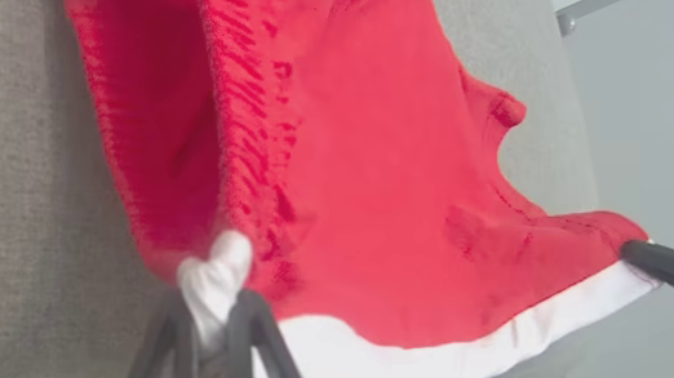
**Question:** What is the distance between the camera and the spot at [89, 170]?
**Answer:** The camera is 6.3 inches from the spot at [89, 170].

**Question:** How far back from the spot at [195, 38] is the spot at [509, 285] along the optical axis?
**Answer:** Estimated 4.5 inches.

**Question:** Which of these two is further from the camera: the spot at [172, 155], the spot at [435, 160]?
**Answer:** I'd go with the spot at [435, 160].

**Question:** Report the depth value at the spot at [176, 170].
**Answer:** Around 5.9 inches.

**Question:** What's the z-distance of the spot at [61, 287] from the camera?
**Answer:** 5.8 inches from the camera.

